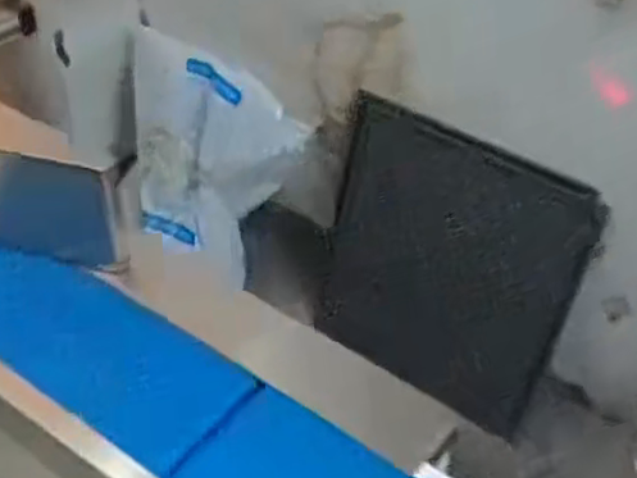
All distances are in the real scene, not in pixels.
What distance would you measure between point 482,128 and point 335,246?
18.26 inches

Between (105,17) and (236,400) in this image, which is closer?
(236,400)

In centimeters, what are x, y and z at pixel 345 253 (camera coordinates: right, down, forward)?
(6.0, 3.1, 191.4)

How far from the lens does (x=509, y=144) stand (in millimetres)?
1580

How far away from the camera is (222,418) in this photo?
0.907m

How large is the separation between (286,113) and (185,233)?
1.120ft

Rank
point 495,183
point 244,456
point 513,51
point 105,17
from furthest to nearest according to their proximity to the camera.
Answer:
point 105,17 > point 495,183 > point 513,51 > point 244,456

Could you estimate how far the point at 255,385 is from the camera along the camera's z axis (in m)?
0.906

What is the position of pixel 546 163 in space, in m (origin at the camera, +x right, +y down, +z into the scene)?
(0.408, -0.135, 1.542)

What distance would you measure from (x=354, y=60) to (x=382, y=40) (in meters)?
0.070

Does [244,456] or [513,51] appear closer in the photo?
[244,456]

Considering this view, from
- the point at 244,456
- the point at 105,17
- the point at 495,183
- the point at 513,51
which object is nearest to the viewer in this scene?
the point at 244,456

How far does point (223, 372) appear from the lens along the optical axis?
36.29 inches

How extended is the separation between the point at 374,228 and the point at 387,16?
17.69 inches

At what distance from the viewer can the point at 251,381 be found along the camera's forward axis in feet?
2.986

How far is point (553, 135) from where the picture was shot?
1.512 m

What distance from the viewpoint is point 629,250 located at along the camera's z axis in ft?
4.892

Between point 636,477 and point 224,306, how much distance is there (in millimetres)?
907

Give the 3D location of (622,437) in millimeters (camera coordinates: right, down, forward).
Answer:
(586, 384, 1663)

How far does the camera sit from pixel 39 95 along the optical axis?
1.879 meters

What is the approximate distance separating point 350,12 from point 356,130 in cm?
23.3

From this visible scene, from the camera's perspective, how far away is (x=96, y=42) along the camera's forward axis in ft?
6.091

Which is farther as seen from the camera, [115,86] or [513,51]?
[115,86]
